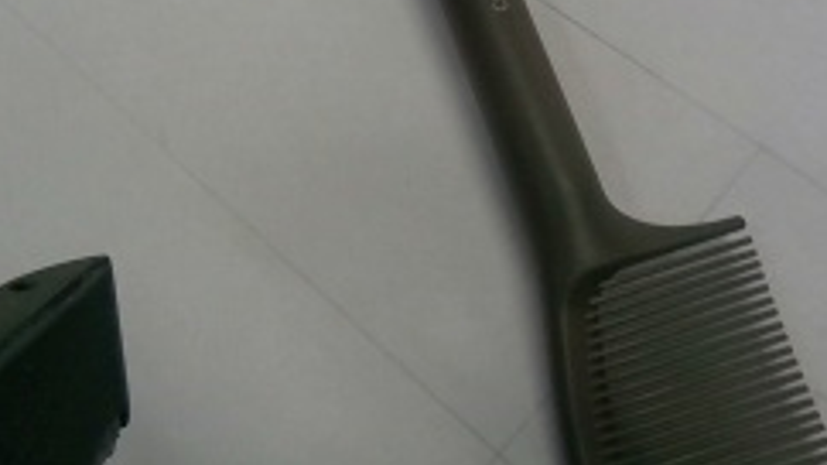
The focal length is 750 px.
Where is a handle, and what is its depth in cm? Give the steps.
Location: (568, 213)
Endpoints: (469, 70), (539, 42)
Span in pixels = √((539 - 469)² + (70 - 42)²) = 75 px
Physical span ≈ 1.7 cm
Depth = focal length · physical span / span in pixels = 750 · 1.7 / 75 = 17.0 cm
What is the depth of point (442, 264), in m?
0.170
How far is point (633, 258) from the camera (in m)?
0.155
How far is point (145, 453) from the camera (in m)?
0.163
